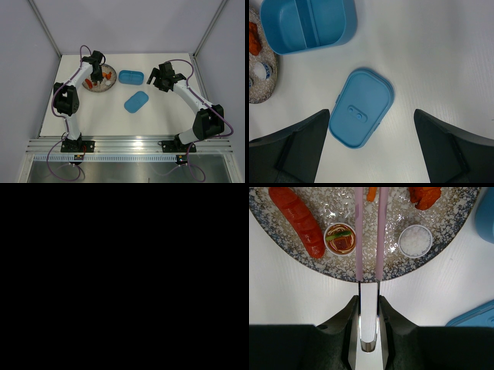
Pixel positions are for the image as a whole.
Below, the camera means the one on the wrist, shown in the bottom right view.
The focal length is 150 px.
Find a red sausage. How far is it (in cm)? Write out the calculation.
Location: (297, 221)
Edge pixels: (291, 225), (310, 211)
Span in the image = √((310 − 291)² + (225 − 211)²) = 24 px
Physical span ≈ 2.8 cm
Distance from the camera = focal length × physical span / span in the image = 150 × 2.8 / 24 = 17.5 cm
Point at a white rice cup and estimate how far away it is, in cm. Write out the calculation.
Location: (415, 240)
Edge pixels: (398, 241), (432, 241)
Span in the image = 432 − 398 = 34 px
Physical span ≈ 4.3 cm
Distance from the camera = focal length × physical span / span in the image = 150 × 4.3 / 34 = 19.0 cm
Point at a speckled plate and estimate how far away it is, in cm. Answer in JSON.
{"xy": [448, 229], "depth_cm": 19.5}
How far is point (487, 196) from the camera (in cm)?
18.5
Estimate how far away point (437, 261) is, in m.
0.235
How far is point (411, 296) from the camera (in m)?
0.267
